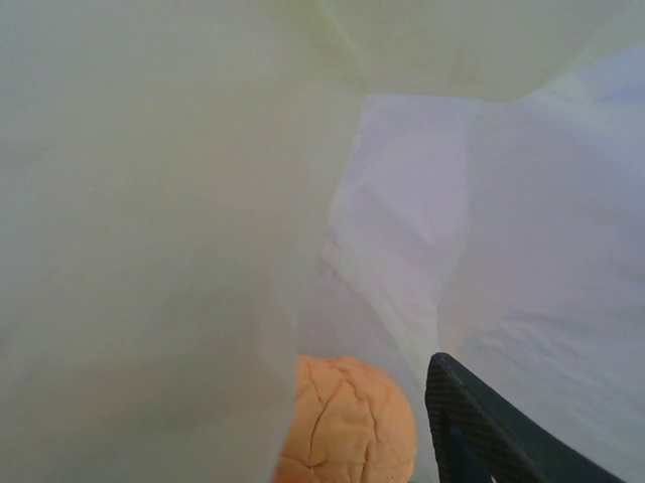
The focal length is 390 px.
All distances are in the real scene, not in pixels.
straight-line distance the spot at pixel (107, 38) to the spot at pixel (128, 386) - 19 cm.
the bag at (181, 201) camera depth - 20 cm.
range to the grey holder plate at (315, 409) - No grey holder plate in this image.
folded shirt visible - N.
